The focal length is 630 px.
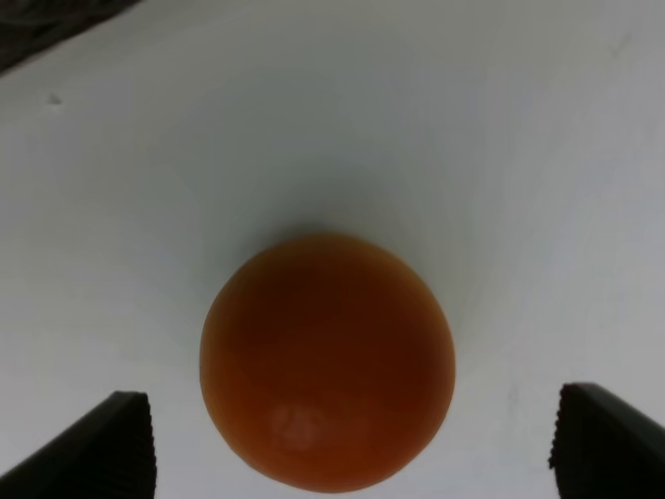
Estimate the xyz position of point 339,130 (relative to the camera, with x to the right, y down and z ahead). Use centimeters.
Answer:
(0.0, -3.3, 17.2)

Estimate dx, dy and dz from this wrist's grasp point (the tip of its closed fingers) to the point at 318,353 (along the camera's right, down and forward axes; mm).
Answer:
(-8, -8, 13)

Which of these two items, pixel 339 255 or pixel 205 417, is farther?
pixel 205 417

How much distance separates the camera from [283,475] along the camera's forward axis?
14.7cm

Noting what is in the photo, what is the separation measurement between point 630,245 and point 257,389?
112mm

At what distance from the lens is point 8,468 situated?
7.49 inches

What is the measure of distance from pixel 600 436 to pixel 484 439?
0.088 meters

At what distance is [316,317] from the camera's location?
140 millimetres

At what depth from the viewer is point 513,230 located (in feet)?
0.579

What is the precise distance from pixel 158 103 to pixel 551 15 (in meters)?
0.107

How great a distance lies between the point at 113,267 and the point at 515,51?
0.125 meters

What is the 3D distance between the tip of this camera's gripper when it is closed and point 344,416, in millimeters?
13

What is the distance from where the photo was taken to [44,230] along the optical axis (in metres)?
0.178

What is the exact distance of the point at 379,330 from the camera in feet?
0.465

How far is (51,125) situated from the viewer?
0.567 feet

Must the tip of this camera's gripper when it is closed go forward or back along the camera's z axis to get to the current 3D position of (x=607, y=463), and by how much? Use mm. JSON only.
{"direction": "back", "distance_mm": 22}

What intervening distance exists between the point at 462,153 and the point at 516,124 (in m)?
0.016

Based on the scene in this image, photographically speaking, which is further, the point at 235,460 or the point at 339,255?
the point at 235,460

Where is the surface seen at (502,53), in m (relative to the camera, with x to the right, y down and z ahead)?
(0.044, -0.053, 0.169)

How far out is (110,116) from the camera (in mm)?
172

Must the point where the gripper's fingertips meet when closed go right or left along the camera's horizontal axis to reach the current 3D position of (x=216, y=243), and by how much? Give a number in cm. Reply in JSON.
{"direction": "left", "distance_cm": 3.7}

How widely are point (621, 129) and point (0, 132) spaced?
168 millimetres

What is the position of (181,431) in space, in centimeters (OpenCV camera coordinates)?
(-4.6, 5.3, 18.8)

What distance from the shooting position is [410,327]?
0.482ft
